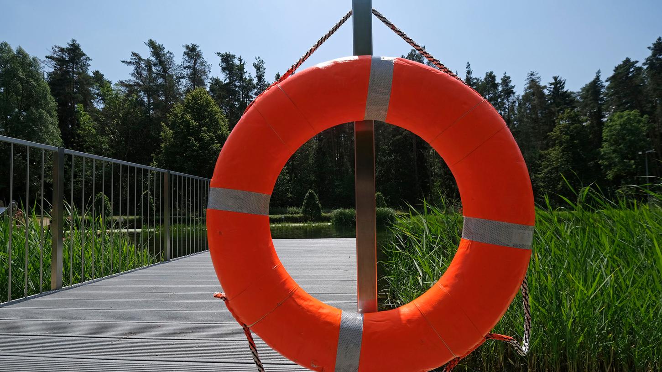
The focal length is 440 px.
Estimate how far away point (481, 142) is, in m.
1.991
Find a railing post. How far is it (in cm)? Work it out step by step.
Location: (57, 218)
Endpoints: (55, 288), (59, 147)
Apparent size = √((59 - 55)² + (288 - 147)²) = 141 px
True size ≈ 111.1 cm
Depth = focal length · true size / apparent size = 440 · 111.1 / 141 = 346.7 cm
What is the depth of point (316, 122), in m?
2.069
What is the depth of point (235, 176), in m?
1.989
